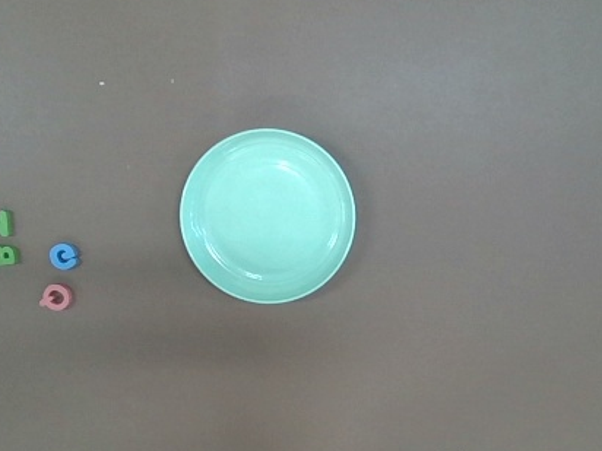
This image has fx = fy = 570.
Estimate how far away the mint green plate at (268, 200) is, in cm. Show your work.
Actual size ≈ 19.7 cm
Edge pixels: (180, 216), (354, 216)
Apparent size = 354 - 180 = 174 px
Depth = focal length × actual size / apparent size = 570 × 19.7 / 174 = 64.5 cm
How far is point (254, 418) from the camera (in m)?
0.708
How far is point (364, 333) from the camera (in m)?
0.685
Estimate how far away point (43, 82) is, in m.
0.645
